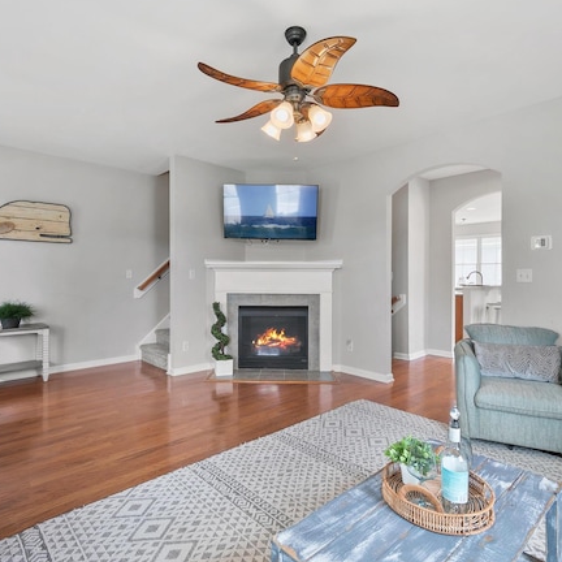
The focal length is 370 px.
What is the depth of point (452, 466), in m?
1.259
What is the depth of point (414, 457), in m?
1.358
